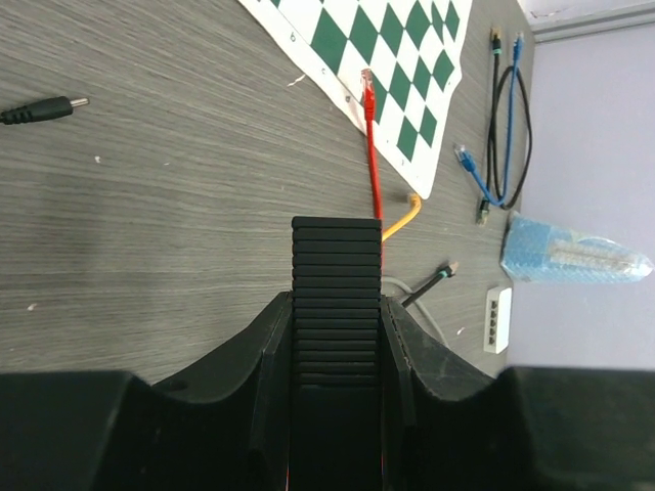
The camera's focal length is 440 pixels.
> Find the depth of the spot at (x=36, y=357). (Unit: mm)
Approximately 198 mm.
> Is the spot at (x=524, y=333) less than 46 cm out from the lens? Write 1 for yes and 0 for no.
0
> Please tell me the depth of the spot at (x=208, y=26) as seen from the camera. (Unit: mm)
Approximately 256 mm.
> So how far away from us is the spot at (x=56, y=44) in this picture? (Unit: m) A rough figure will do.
Approximately 0.20 m.
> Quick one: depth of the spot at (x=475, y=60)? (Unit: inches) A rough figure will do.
Approximately 24 in.
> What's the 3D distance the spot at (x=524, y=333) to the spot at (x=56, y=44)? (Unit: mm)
Approximately 891 mm.
